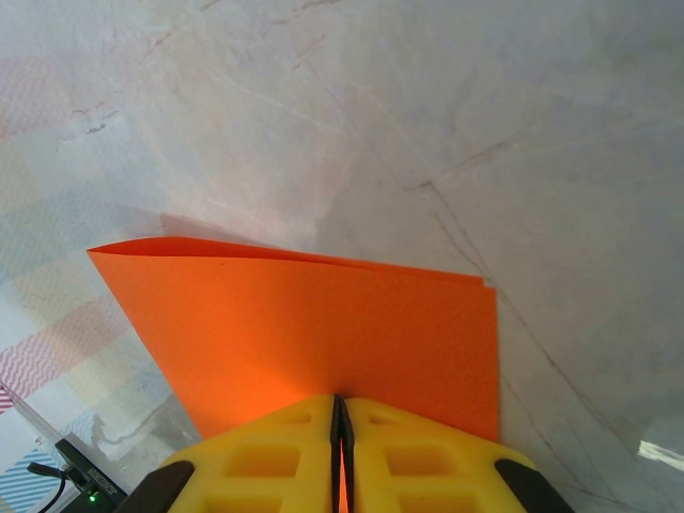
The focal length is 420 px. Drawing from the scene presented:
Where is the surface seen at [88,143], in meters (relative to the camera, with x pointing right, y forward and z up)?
(-0.060, 0.101, 0.028)

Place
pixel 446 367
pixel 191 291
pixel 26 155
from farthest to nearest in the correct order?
pixel 26 155
pixel 191 291
pixel 446 367

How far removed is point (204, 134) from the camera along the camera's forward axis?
0.07m

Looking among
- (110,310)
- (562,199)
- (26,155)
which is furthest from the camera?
(110,310)

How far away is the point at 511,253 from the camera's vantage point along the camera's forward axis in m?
0.05

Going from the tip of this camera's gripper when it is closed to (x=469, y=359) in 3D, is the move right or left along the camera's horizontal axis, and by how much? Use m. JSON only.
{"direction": "right", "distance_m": 0.019}

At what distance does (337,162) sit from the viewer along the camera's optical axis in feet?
0.20

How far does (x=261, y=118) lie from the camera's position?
0.213 feet

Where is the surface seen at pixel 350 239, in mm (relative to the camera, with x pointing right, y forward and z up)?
(2, 67, 3)

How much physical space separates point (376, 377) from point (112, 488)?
44.7cm

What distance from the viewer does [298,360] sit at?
0.287ft

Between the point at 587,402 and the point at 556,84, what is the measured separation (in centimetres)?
4.2

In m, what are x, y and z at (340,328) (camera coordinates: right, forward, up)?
(0.001, 0.076, -0.013)

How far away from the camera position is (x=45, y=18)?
0.279ft

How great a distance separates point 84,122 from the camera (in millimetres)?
97

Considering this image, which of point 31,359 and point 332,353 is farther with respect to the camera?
point 31,359

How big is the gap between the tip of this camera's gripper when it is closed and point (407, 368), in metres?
0.03

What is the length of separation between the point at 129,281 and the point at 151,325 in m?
0.02

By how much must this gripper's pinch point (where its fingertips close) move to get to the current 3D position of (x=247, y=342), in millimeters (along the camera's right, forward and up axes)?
(-22, 1, 16)

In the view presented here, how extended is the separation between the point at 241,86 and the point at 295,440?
0.189 feet

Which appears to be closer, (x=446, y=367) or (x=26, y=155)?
(x=446, y=367)

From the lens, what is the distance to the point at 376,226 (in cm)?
6.3

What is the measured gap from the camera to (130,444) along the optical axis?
256mm

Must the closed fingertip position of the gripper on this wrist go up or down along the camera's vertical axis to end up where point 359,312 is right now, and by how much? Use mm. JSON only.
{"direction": "up", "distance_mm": 26}

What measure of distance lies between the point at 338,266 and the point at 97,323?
0.466ft

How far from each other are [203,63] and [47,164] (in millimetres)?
83

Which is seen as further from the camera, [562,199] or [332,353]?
[332,353]
